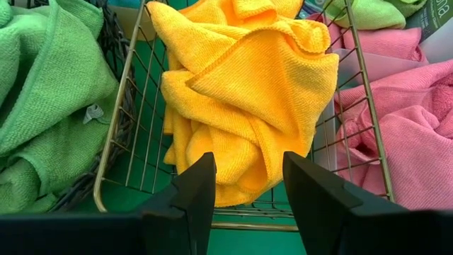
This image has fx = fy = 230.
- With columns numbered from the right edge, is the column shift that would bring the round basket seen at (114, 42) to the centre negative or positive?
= negative
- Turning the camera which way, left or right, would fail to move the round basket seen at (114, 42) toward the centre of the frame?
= right
